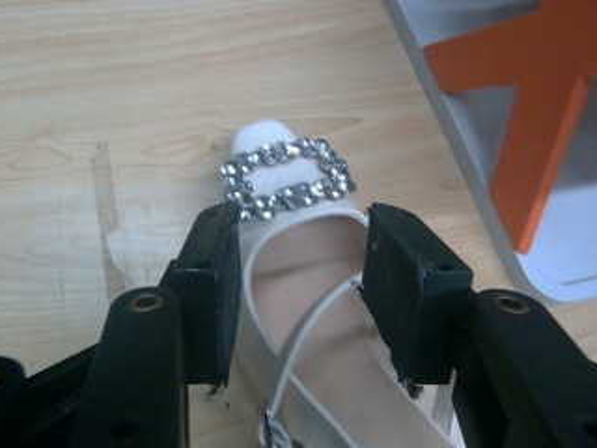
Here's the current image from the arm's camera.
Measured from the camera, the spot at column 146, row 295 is 7.2 centimetres away.
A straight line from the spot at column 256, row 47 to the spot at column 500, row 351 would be 25.0 centimetres long.
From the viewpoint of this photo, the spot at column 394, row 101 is 26.7 centimetres away.
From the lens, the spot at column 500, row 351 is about 6.3 centimetres away.
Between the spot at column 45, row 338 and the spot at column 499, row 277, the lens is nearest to the spot at column 45, row 338.
